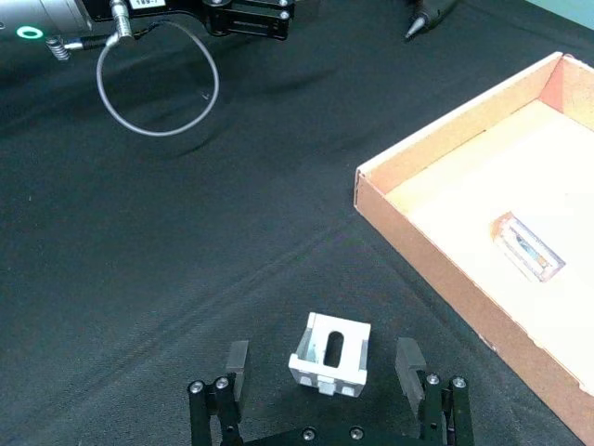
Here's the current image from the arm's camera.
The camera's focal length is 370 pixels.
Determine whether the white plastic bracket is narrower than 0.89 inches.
No
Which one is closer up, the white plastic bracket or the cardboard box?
The white plastic bracket
